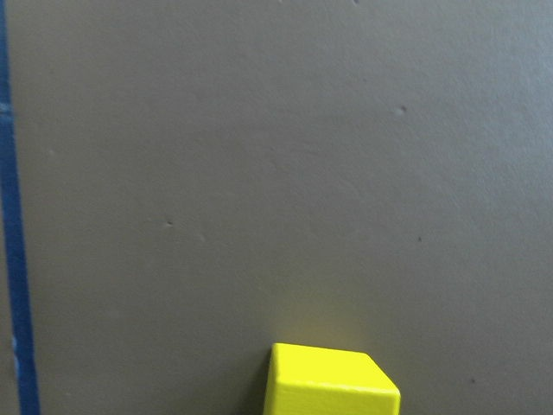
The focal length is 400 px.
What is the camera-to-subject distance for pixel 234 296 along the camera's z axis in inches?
8.11

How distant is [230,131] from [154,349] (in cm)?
11.8

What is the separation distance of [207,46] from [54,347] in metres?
0.174

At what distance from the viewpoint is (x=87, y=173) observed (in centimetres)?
20.7

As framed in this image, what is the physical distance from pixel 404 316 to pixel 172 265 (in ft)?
0.402

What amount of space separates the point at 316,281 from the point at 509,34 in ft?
0.567

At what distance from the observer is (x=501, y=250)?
21.3 cm

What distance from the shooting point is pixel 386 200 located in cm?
21.2

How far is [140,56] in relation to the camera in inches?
8.37

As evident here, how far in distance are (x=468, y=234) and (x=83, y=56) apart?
224mm

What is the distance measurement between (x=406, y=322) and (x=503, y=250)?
65 millimetres

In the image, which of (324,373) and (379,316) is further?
(379,316)

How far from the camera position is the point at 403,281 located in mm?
210

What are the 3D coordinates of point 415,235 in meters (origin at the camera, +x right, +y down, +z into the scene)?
(0.073, 0.014, 0.211)

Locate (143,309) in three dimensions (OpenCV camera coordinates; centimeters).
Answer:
(-6.8, 5.0, 20.4)

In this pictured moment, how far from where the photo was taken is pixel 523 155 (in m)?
0.217

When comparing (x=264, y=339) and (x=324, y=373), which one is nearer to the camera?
(x=324, y=373)

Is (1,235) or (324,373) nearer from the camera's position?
(324,373)

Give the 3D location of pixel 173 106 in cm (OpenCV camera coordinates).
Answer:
(-5.4, -5.4, 21.1)

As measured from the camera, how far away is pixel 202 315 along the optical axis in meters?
0.205

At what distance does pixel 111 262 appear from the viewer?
20.5 centimetres
